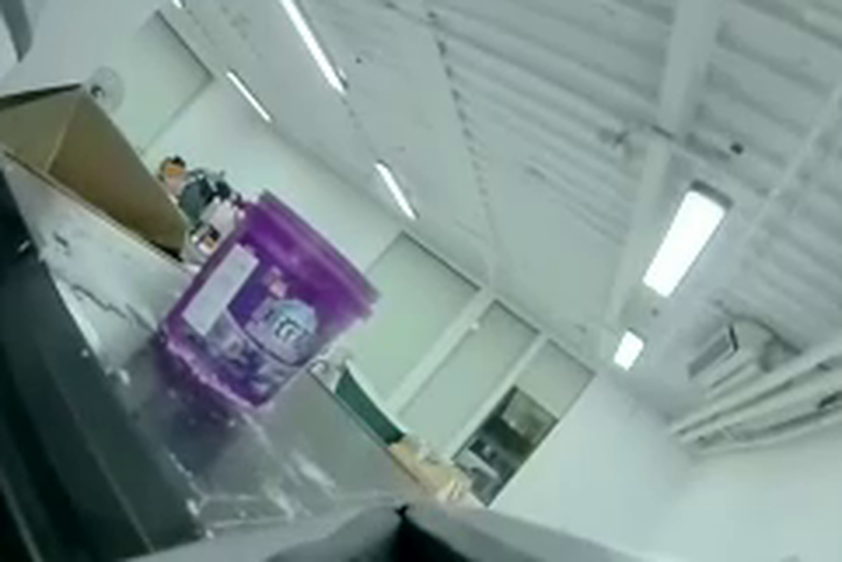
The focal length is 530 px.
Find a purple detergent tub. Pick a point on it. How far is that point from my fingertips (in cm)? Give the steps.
Where the fingertips would meet: pixel (430, 493), depth: about 11.0 cm
Purple detergent tub: pixel (260, 298), depth: about 45.0 cm
Forward = object depth - fingertip depth = 45.0 - 11.0 = 34.0 cm
Right of the fingertips: about -12.5 cm
Down from the fingertips: about -1.2 cm
Straight-line distance = sqrt(forward^2 + right^2 + down^2) = sqrt(34.0^2 + (-12.5)^2 + (-1.2)^2) = 36.2 cm
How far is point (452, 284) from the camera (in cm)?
528.7
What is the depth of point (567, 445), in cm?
463.5
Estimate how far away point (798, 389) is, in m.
2.524
